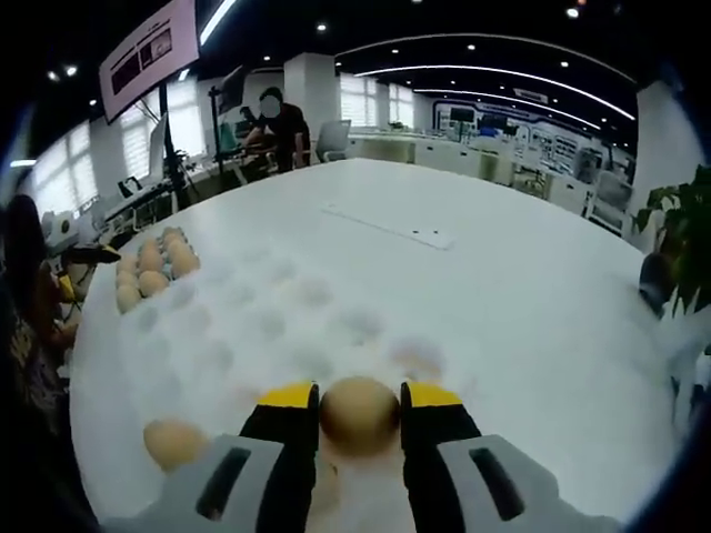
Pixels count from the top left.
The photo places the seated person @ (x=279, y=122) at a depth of 69 inches.
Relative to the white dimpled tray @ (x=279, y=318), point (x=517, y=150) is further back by 74 inches.
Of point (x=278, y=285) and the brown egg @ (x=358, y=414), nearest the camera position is the brown egg @ (x=358, y=414).
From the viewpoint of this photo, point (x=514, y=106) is 131 inches away.
